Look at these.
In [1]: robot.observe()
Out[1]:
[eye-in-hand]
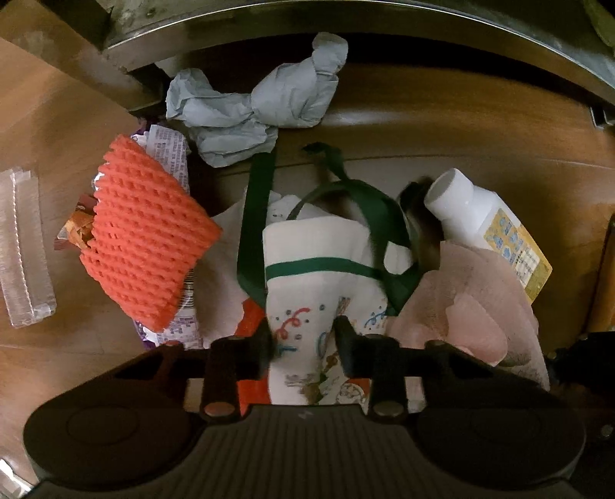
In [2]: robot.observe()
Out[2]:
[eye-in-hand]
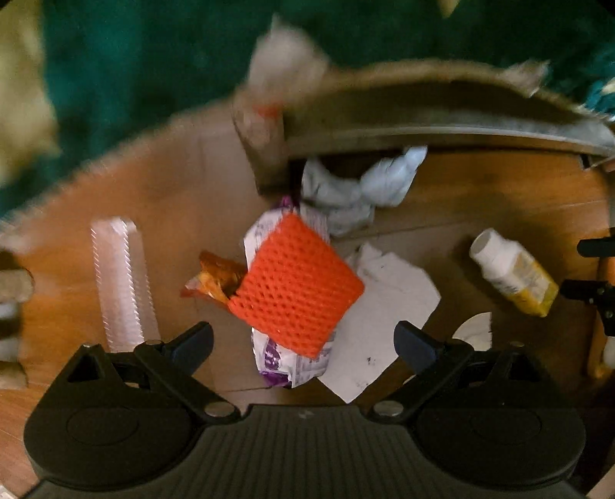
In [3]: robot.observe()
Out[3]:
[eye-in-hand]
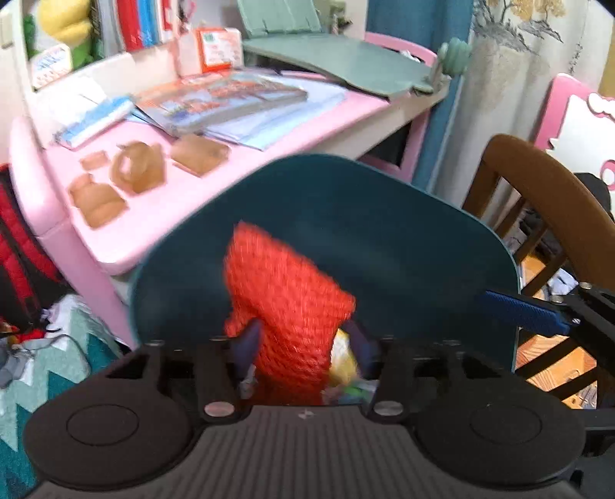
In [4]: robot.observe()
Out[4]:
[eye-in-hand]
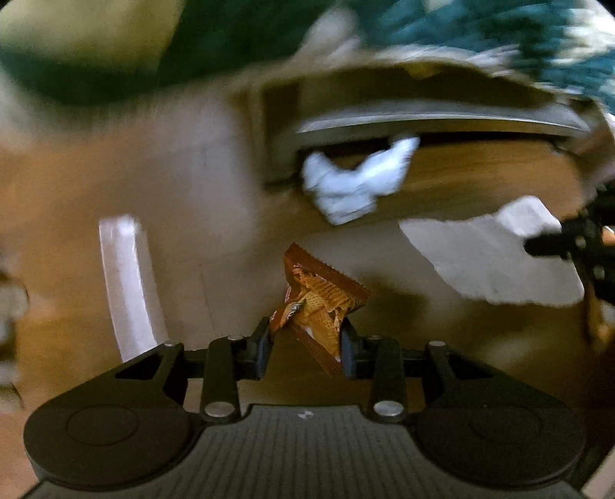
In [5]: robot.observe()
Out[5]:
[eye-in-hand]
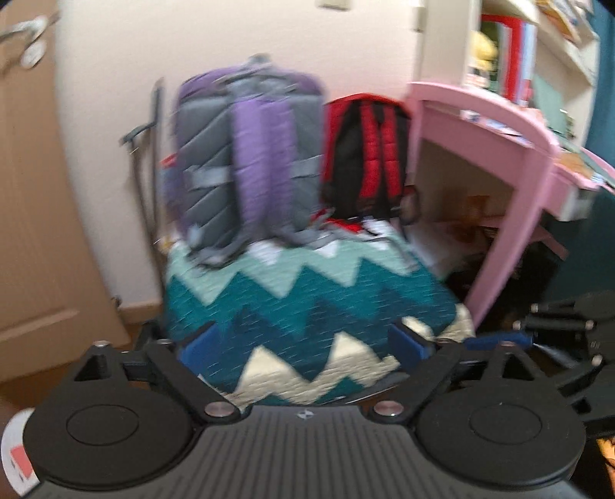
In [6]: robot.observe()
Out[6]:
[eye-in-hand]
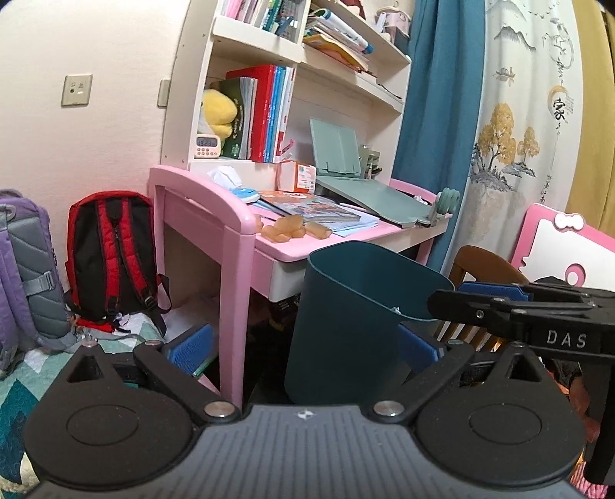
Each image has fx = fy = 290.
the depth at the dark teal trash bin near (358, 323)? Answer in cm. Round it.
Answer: 36 cm
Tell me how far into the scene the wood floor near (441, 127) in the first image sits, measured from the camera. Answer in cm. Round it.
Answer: 21 cm
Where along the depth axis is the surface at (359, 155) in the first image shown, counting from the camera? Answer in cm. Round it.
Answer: 21 cm
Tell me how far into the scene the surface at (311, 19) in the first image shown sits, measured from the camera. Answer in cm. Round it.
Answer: 11 cm
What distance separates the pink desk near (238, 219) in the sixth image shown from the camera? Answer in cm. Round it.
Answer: 44 cm
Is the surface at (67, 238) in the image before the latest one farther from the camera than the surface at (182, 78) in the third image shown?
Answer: Yep
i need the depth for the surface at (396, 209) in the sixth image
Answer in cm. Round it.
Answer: 86 cm
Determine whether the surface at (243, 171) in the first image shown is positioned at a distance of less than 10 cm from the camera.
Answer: Nope
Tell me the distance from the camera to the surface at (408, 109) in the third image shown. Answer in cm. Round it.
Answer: 52 cm
